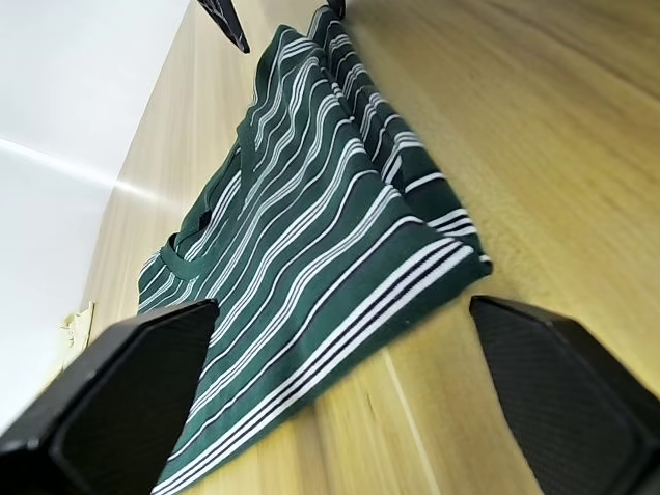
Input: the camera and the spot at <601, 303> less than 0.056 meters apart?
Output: No.
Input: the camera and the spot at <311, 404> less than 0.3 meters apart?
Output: Yes.
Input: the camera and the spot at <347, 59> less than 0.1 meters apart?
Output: No.
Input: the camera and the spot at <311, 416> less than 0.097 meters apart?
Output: No.
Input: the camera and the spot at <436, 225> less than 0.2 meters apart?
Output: Yes.
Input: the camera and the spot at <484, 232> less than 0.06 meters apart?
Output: No.
